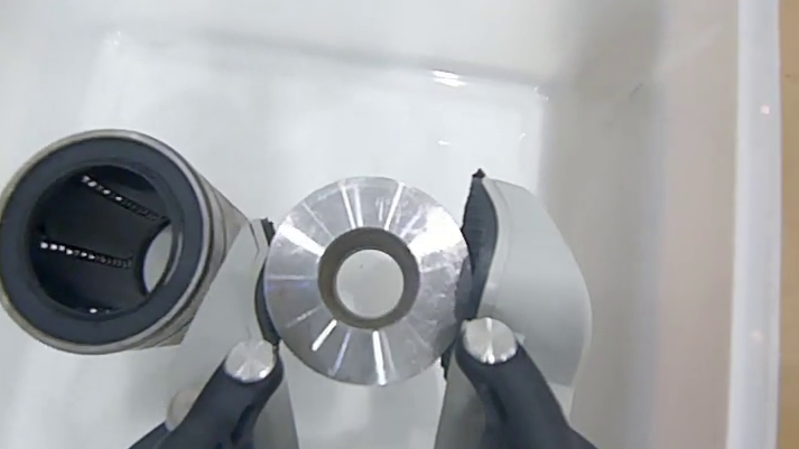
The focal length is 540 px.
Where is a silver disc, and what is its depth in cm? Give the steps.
Position in the image: (365, 297)
Edge pixels: (344, 382), (380, 177)
Apparent size = sqrt((380 - 344)**2 + (382 - 177)**2) = 208 px
Physical size ~ 4.2 cm
Distance = focal length * physical size / apparent size = 540 * 4.2 / 208 = 10.9 cm
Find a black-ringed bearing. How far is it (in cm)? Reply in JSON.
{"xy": [96, 241], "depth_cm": 14.5}
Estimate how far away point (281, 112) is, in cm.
20.1
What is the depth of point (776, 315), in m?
0.10
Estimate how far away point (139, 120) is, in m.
0.20
